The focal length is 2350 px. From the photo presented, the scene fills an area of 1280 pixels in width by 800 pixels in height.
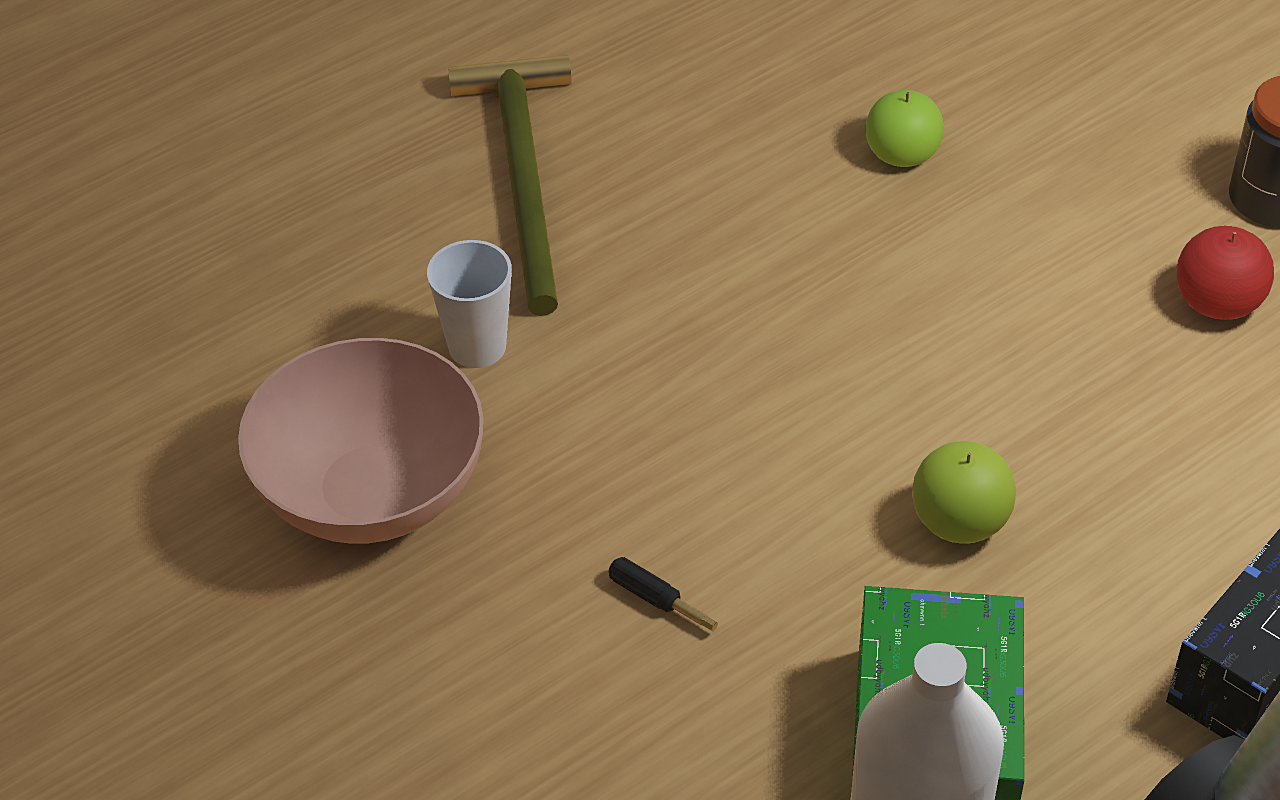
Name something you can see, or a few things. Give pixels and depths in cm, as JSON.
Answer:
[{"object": "bowl", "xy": [362, 439], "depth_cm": 187.1}, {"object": "cup", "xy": [472, 300], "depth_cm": 185.1}]

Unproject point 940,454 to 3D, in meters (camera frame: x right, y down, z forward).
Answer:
(0.226, 0.041, 1.771)

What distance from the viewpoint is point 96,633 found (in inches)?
69.27

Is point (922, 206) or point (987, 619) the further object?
point (922, 206)

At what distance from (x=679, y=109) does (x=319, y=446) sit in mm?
493

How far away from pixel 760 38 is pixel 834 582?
0.628 m

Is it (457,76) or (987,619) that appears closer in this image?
(987,619)

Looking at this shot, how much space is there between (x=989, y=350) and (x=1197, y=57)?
423 millimetres

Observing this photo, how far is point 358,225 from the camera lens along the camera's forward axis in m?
2.037

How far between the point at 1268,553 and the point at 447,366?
63.5 centimetres

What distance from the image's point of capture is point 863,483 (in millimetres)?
1839

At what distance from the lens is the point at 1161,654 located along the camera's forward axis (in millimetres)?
1729

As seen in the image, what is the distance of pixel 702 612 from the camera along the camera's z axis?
1.746 metres

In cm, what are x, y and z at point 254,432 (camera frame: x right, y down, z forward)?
(-29.8, 2.5, 181.7)

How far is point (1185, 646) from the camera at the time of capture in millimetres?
1645

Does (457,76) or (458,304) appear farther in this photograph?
(457,76)

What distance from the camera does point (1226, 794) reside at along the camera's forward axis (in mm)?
1476

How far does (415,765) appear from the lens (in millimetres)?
1679
